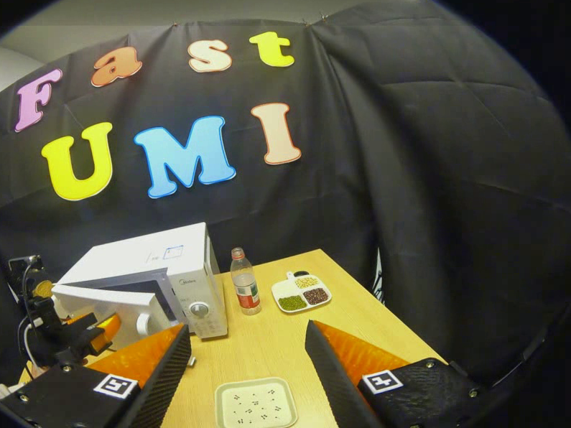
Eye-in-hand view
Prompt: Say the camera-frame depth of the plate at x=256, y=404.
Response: 28.2 cm

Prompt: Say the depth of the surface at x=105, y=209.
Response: 60.0 cm

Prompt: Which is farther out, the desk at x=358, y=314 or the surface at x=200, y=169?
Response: the surface at x=200, y=169

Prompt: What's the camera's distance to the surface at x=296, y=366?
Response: 38.0 cm

